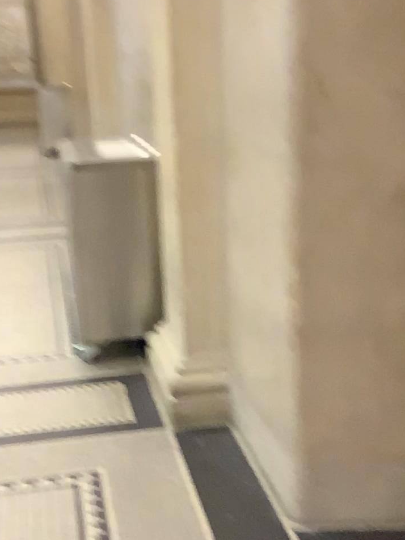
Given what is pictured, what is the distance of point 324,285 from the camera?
271 cm

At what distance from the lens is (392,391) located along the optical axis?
279 cm

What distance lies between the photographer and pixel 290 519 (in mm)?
2941

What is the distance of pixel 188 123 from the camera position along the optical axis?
146 inches

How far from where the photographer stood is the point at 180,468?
11.1 feet

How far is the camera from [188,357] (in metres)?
3.87

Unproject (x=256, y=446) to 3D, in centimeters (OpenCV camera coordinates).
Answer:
(20, 65, 332)

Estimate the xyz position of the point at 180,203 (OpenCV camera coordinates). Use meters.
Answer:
(-0.10, -0.28, 3.87)

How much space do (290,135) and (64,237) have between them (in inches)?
78.0

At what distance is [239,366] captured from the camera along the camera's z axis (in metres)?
3.42

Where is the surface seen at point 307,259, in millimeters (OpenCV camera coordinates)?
(310, -30, 2692)

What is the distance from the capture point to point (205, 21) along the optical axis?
3462 mm

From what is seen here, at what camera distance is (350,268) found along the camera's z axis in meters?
2.70
